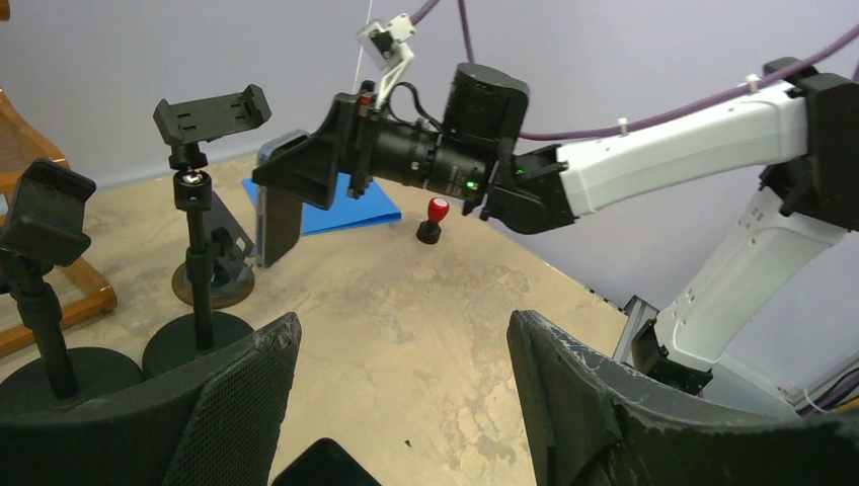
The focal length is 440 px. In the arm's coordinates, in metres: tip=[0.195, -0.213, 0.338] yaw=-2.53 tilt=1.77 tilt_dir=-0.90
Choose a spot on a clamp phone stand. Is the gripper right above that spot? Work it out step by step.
Clamp phone stand: at (201, 120)
Spot straight below the gripper: below the picture
Gap right in the picture ≈ -0.152 m
Gap up in the picture ≈ 0.194 m
Picture right, in the arm's axes = (cos(yaw), sin(yaw)) = (cos(-2.53), sin(-2.53)) = (-0.819, -0.574)
Picture up, in the arm's axes = (-sin(yaw), cos(yaw)) = (0.574, -0.819)
Move = gap right × picture right + gap up × picture up = -0.152 × (-0.819, -0.574) + 0.194 × (0.574, -0.819) = (0.236, -0.072) m
Goal = tip + move = (0.195, -0.213) + (0.236, -0.072) = (0.431, -0.285) m
Length of the move = √(0.236² + (-0.072)²) = 0.247 m
Lined up (within 0.02 m)? 0.247 ≥ 0.02, so no
